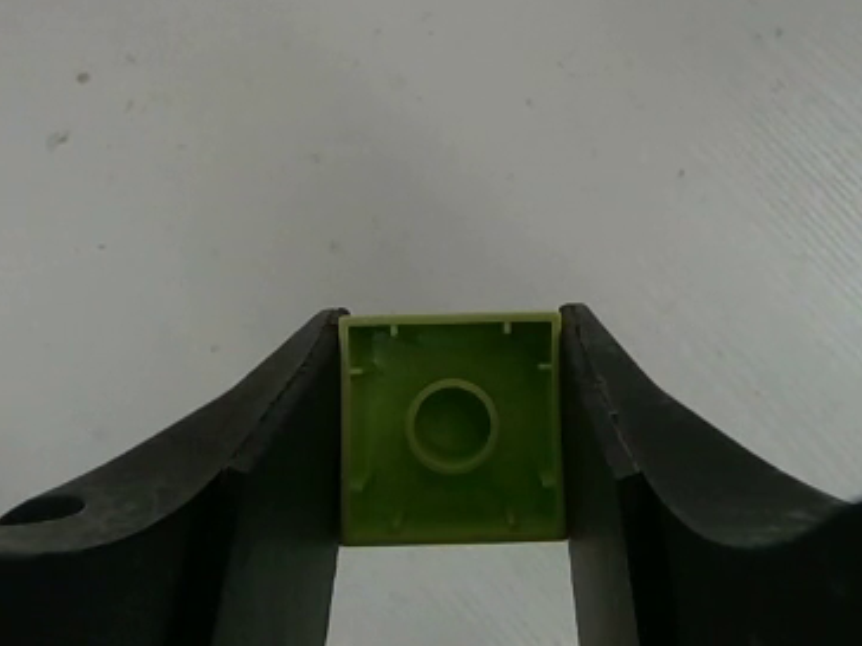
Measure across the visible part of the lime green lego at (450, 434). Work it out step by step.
Real span ≈ 3.0 cm
Edges: (449, 319), (452, 543)
Span in the image = sqrt((452 - 449)^2 + (543 - 319)^2) = 224 px
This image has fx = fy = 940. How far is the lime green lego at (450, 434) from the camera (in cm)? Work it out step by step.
Distance from the camera = focal length * real span / span in the image = 940 * 3.0 / 224 = 12.6 cm
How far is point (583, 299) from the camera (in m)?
0.334
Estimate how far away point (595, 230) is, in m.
0.333
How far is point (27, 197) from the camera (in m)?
0.382
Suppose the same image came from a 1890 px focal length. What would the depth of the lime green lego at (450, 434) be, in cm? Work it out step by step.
Distance from the camera = focal length * real span / span in the image = 1890 * 3.0 / 224 = 25.3 cm
